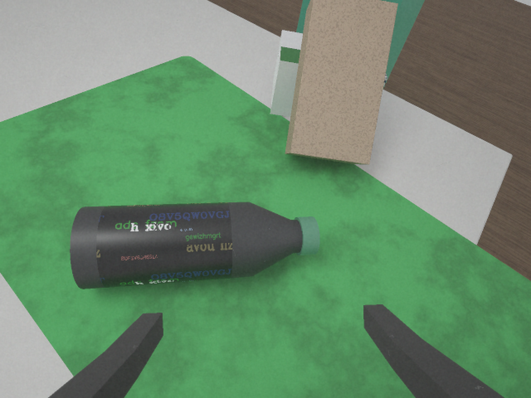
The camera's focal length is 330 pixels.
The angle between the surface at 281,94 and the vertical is 0°.
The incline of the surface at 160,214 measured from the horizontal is 13°.
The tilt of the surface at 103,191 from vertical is 90°.
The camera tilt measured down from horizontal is 50°.
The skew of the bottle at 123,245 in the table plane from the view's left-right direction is 8°.
